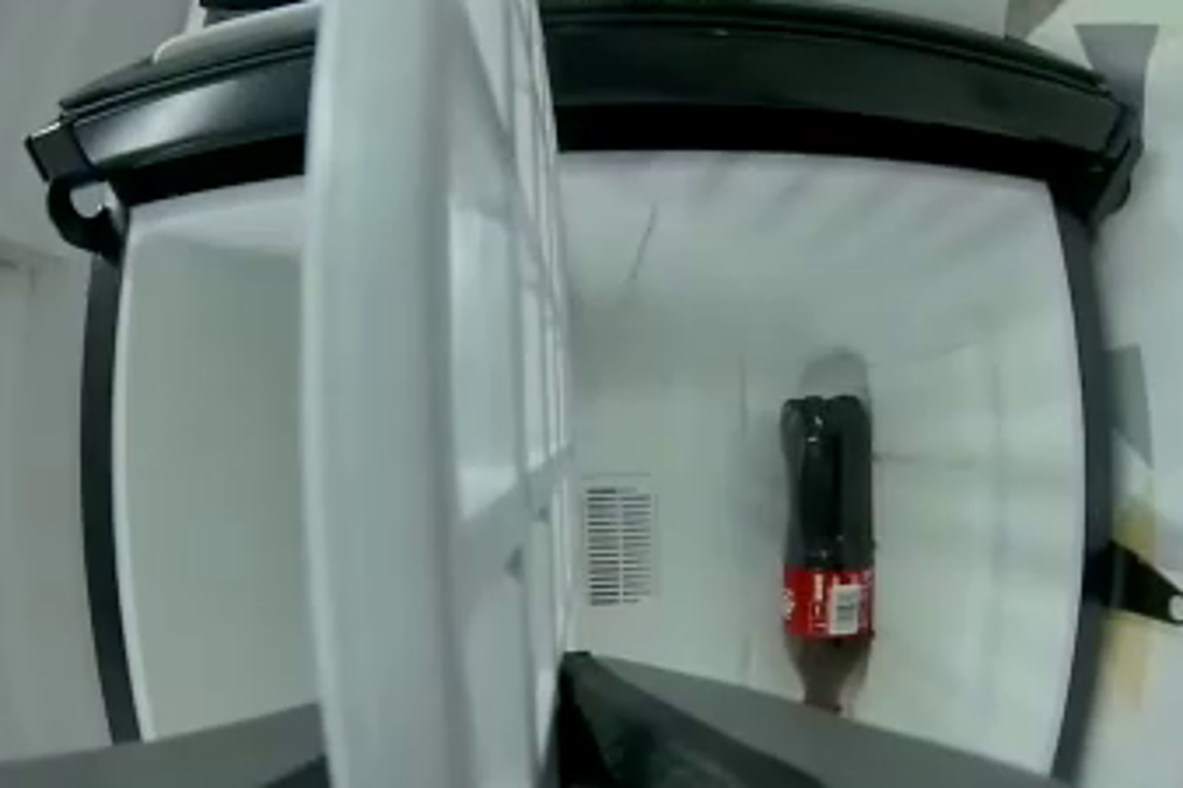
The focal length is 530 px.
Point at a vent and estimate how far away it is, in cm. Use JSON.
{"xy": [621, 513], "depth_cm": 37.0}
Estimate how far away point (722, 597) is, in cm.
35.9
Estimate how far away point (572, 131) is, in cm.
17.6
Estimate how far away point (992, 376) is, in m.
0.213
